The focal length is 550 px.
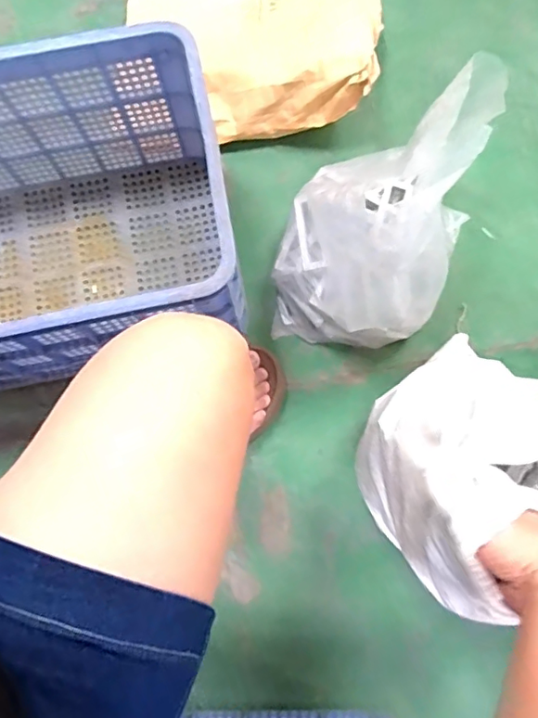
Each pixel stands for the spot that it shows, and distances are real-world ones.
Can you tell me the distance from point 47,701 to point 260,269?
2.319ft

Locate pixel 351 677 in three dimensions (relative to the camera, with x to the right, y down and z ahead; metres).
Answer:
(0.114, 0.441, 0.770)

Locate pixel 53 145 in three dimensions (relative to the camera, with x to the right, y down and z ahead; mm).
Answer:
(-328, -325, 822)

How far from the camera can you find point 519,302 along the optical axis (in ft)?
2.743

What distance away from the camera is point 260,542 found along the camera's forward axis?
2.680 feet

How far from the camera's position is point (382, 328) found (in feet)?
2.646

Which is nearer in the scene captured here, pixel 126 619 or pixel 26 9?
pixel 126 619

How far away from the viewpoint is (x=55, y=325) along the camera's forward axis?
58.3cm

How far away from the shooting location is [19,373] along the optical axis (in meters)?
0.778

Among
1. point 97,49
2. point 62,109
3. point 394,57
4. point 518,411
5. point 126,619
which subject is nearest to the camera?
point 126,619

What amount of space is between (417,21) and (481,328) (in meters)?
0.581

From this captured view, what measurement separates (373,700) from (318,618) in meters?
0.138

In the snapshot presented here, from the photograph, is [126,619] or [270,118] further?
[270,118]

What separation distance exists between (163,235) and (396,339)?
413mm

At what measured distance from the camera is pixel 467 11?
96.7 cm

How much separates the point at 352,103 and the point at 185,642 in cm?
78.3

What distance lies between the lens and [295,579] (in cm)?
80.2

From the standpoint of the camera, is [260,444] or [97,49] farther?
[260,444]

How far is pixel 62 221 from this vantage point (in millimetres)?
903

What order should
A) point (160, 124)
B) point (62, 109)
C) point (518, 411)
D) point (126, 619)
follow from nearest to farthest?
point (126, 619) < point (518, 411) < point (62, 109) < point (160, 124)

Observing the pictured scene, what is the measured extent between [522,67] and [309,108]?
1.308 ft

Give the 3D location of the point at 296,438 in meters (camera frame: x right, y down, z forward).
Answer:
(0.042, 0.120, 0.837)

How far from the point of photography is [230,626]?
82.0 cm
